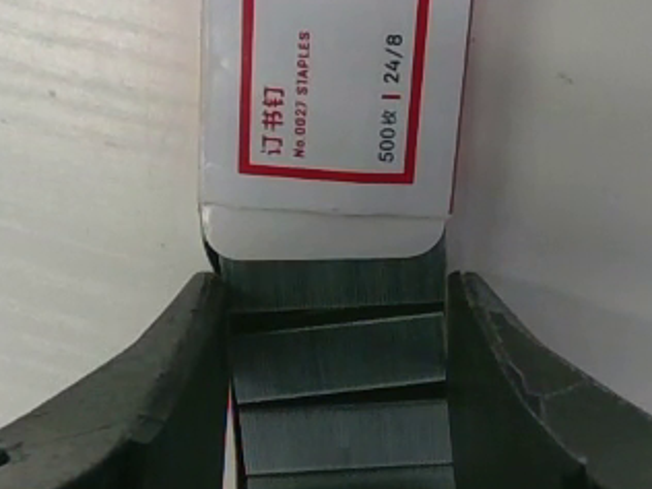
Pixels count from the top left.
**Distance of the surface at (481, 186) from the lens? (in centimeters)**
approx. 14.8 centimeters

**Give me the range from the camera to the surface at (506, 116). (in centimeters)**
approx. 14.4 centimeters

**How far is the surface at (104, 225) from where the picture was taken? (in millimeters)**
approx. 152 millimeters

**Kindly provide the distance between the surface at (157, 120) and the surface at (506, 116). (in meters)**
approx. 0.057 meters

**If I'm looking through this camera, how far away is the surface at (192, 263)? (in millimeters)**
approx. 154 millimeters

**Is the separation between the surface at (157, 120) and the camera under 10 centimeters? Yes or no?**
no

